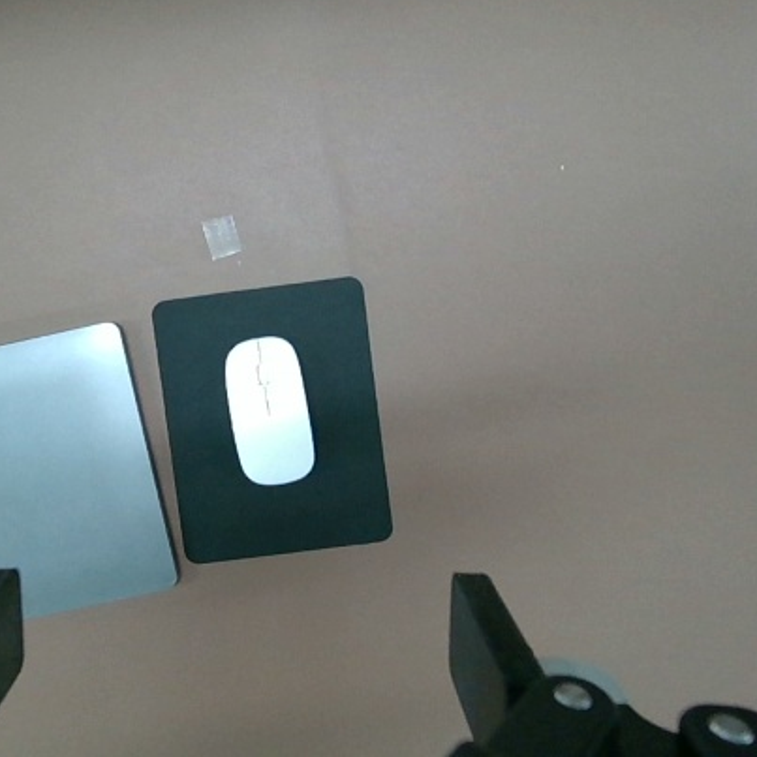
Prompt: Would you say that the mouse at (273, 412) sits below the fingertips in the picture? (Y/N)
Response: N

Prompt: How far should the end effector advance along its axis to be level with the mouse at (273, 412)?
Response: 37.8 cm

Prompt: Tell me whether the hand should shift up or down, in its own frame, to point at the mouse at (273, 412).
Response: down

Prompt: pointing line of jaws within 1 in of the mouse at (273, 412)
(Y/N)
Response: N

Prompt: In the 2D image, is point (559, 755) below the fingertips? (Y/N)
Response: Y

